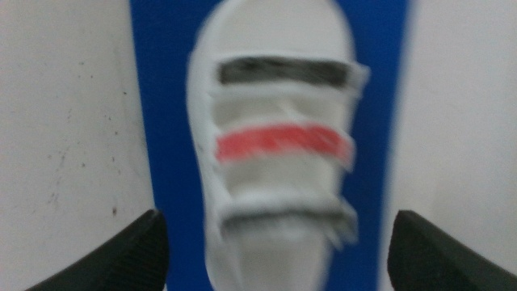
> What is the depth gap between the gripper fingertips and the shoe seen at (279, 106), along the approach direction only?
Approx. 0.031 m.
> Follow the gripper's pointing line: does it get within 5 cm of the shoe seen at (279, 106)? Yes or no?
Yes
